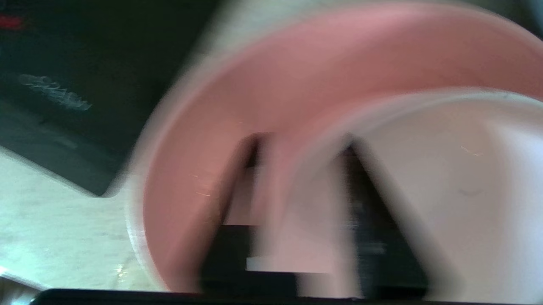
Judge whether the spot at (48, 99) lies more than 20 cm away from the camera. (Y/N)
N.
I want to know how far the spot at (456, 72) is from the camera. Use cm.
14 cm.
Range to the spot at (192, 68)? Use cm.
14 cm.
